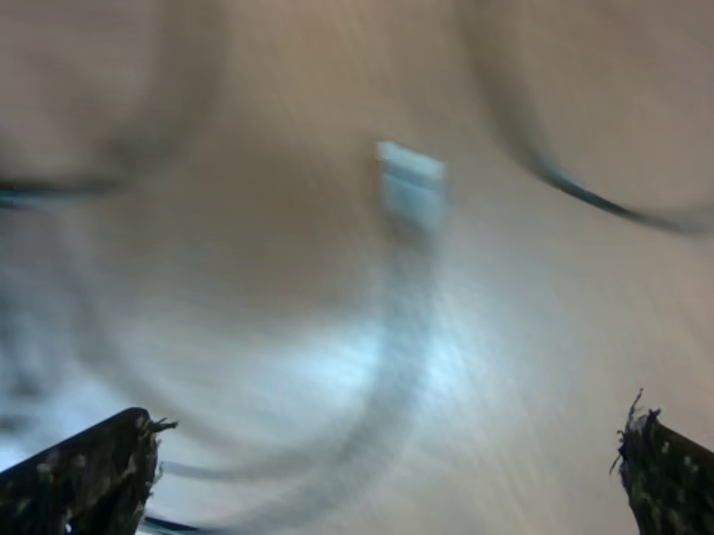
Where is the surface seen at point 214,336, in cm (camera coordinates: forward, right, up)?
(20.3, -5.8, -2.8)

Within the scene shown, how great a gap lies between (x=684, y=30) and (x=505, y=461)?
0.748 feet

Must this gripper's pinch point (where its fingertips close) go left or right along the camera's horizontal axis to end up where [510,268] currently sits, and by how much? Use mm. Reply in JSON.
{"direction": "right", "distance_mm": 65}

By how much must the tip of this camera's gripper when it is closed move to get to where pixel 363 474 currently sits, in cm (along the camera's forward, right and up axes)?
(12.5, -0.3, -6.1)

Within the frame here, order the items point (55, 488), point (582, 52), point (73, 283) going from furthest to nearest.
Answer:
point (582, 52) → point (73, 283) → point (55, 488)

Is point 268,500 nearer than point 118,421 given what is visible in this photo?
No

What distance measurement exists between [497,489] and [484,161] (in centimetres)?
15.8

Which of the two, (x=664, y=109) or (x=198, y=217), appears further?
(x=664, y=109)

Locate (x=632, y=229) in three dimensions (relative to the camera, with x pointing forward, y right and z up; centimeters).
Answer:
(22.7, 13.6, 1.9)

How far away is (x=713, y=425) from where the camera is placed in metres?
0.247

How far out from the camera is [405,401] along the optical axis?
0.219m

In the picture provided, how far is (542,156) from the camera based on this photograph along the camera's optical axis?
0.710 feet

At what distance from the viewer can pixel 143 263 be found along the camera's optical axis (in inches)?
7.74

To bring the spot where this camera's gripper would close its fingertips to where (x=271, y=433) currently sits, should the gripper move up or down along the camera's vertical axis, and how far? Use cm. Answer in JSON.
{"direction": "down", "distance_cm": 3.7}

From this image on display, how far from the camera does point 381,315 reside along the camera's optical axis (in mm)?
213

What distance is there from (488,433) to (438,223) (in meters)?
0.104

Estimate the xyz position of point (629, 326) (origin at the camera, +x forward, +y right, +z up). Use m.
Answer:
(0.233, 0.138, -0.030)

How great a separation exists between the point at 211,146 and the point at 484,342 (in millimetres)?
145

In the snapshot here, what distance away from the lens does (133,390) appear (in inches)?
7.91

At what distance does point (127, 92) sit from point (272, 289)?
0.304 feet

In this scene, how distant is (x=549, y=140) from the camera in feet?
0.709

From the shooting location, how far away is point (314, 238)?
20.5cm

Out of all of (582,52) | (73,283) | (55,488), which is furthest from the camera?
(582,52)

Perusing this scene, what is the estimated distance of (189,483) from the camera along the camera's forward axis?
208 mm

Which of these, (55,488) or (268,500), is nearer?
(55,488)

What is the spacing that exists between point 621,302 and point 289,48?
0.194 m

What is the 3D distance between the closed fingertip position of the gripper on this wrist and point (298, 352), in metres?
0.118
